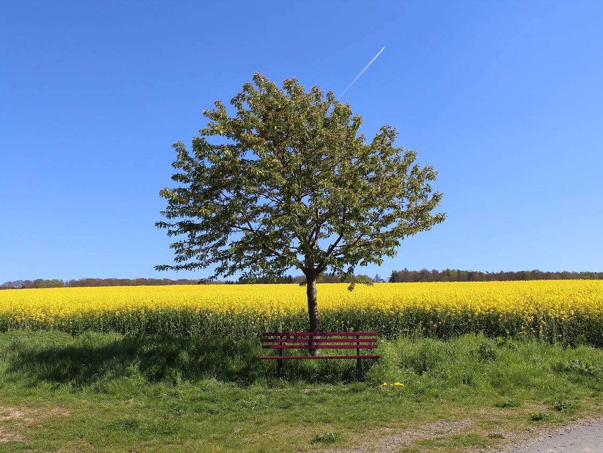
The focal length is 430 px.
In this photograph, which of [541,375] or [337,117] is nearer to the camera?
[541,375]

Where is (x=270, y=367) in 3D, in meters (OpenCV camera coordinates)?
(-0.77, 3.53, 10.72)

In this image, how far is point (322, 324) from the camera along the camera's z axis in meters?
16.6

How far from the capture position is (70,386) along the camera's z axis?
10401 millimetres

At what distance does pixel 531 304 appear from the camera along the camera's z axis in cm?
1555

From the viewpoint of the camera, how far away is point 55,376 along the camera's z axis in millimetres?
11162

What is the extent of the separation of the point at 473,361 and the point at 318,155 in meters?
6.43

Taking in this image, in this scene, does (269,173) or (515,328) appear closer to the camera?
(269,173)

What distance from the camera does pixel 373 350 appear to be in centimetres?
1132

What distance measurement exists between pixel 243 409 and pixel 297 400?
3.69ft

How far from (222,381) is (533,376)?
24.0 feet

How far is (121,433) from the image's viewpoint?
7202 mm

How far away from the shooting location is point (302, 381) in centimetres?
1005

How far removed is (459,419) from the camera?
748 centimetres

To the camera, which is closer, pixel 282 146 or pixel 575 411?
pixel 575 411

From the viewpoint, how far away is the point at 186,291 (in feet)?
106

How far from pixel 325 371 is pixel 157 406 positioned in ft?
12.9

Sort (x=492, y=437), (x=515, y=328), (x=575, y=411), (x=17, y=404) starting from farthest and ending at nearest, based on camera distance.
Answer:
(x=515, y=328)
(x=17, y=404)
(x=575, y=411)
(x=492, y=437)

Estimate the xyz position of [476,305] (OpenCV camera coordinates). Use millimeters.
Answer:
(6485, 2904, 15840)

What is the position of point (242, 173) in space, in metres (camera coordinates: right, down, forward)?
(-1.53, -1.37, 11.04)

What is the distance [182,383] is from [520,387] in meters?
7.64

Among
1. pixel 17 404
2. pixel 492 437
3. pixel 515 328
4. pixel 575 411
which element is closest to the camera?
pixel 492 437

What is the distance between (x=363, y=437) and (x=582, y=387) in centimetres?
589
